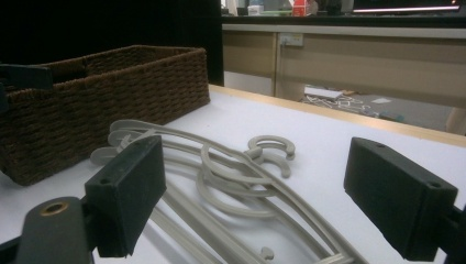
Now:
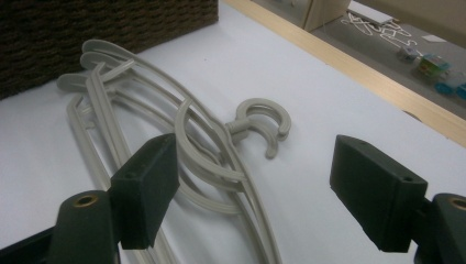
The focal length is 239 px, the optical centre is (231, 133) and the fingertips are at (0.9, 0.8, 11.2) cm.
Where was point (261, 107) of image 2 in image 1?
[266, 141]
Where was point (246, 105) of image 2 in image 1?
[254, 140]
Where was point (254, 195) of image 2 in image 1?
[289, 192]
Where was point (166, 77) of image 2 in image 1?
[182, 134]
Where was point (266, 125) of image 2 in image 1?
[275, 156]
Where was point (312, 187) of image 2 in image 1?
[329, 196]
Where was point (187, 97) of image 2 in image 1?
[204, 143]
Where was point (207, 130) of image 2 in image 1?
[229, 163]
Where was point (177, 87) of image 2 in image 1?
[193, 138]
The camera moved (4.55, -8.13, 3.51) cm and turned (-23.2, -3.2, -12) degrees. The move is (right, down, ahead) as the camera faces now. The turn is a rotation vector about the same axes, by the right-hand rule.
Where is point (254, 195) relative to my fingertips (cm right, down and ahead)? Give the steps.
In image 1: (289, 192)
Lens distortion: small
With the camera's turn undone = (289, 192) rotated by (23.2, 3.2, 12) degrees = (298, 107)
Shift in y = 107 - 195 = -88 px
Pixels from centre = 107 - 133 = -26 px
Depth = (focal length * move down - pixels from centre * move ahead) / shift = (239 * (-8.13) - (-26) * 3.51) / (-88) = (-1943.07 - (-91.26)) / (-88) = -1851.81 / (-88) = 21.0 cm
Right of the camera = (x - centre x) * depth / focal length = (254 - 231) * 21.0 / 239 = 2.0 cm
Down from the camera = (y - centre y) * depth / focal length = (195 - 133) * 21.0 / 239 = 5.4 cm
Offset = (right, down, depth) - fingertips = (2.0, 5.4, 21.0) - (0.9, 0.8, 11.2) = (1.1, 4.6, 9.8) cm
Between the fingers? no
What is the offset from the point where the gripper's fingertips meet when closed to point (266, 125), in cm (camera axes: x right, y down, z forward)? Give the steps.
In image 1: (275, 156)
Lens distortion: small
With the camera's turn undone = (275, 156) rotated by (23.2, 3.2, 12) degrees = (295, 68)
Shift in y = 68 - 125 = -57 px
Pixels from centre = 68 - 133 = -65 px
Depth = (focal length * move down - pixels from centre * move ahead) / shift = (239 * (-8.13) - (-65) * 3.51) / (-57) = (-1943.07 - (-228.15)) / (-57) = -1714.92 / (-57) = 30.1 cm
Right of the camera = (x - centre x) * depth / focal length = (266 - 231) * 30.1 / 239 = 4.4 cm
Down from the camera = (y - centre y) * depth / focal length = (125 - 133) * 30.1 / 239 = -1.0 cm
Offset = (right, down, depth) - fingertips = (4.4, -1.0, 30.1) - (0.9, 0.8, 11.2) = (3.5, -1.8, 18.9) cm
Between the fingers? no
